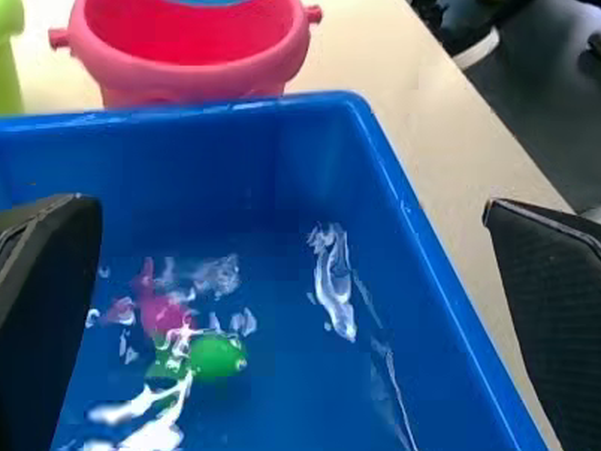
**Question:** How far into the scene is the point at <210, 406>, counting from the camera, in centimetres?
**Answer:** It's roughly 22.3 centimetres from the lens.

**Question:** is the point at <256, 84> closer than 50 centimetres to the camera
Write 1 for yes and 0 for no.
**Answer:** 1

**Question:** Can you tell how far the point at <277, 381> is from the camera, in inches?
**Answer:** The depth is 9.2 inches.

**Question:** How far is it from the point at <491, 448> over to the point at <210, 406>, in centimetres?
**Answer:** Looks like 10.2 centimetres.

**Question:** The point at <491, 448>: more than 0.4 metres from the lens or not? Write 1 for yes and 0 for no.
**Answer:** 0

